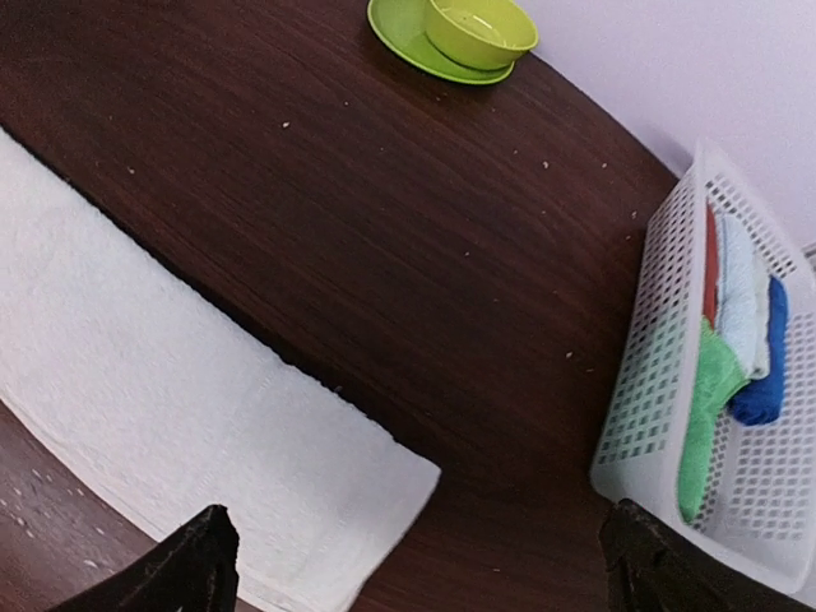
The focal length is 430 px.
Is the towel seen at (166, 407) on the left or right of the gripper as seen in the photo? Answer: Easy: left.
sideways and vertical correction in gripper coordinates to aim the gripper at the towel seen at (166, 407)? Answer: Shift 13.3 cm to the left and 4.3 cm down.
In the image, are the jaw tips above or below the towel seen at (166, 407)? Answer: The jaw tips appear below the towel seen at (166, 407) in the image.
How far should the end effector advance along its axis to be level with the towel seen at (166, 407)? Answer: About 9.8 cm, forward only.
